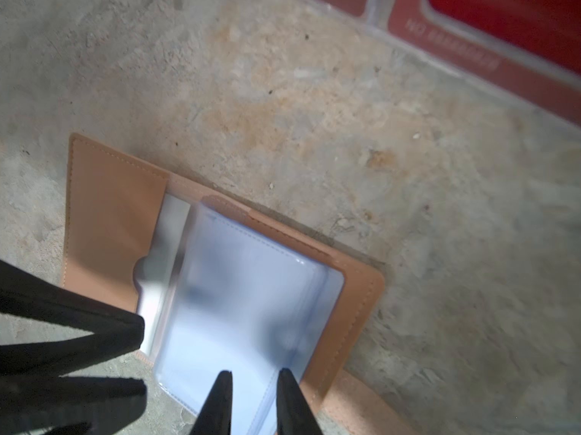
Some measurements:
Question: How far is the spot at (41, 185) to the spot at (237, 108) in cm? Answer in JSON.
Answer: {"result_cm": 16.1}

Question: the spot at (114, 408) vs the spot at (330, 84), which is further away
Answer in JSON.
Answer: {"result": "spot at (330, 84)"}

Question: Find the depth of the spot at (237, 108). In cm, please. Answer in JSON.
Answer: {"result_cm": 11.2}

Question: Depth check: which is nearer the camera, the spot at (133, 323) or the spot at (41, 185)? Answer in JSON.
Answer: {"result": "spot at (133, 323)"}

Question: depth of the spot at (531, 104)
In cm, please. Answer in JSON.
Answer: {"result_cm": 8.6}

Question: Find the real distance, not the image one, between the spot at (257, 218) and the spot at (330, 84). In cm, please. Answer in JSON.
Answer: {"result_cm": 5.5}

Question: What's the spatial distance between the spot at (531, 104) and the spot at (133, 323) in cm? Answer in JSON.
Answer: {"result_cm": 14.6}

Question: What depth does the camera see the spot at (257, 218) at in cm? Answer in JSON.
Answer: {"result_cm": 11.1}

